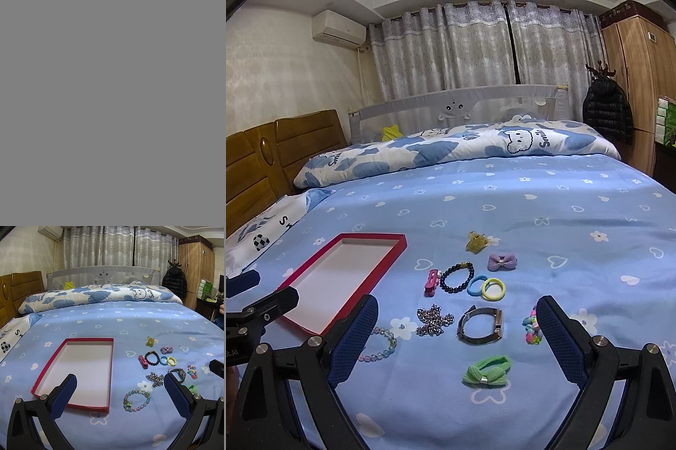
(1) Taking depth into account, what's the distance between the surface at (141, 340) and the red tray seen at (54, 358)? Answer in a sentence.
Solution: The distance is about 0.359 metres.
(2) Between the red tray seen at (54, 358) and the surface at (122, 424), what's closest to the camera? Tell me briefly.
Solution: Going with the surface at (122, 424).
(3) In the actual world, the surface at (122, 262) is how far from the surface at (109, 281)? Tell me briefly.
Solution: Best guess: 0.850 metres.
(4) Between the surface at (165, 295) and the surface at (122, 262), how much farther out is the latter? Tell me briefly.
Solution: Approximately 0.750 metres.
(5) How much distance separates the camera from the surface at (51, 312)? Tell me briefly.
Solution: About 0.863 metres from the camera.
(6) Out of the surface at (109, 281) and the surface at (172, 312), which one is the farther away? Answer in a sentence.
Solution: The surface at (109, 281) sits farther back.
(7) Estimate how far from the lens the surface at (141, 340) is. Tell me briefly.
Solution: Close to 0.449 metres.
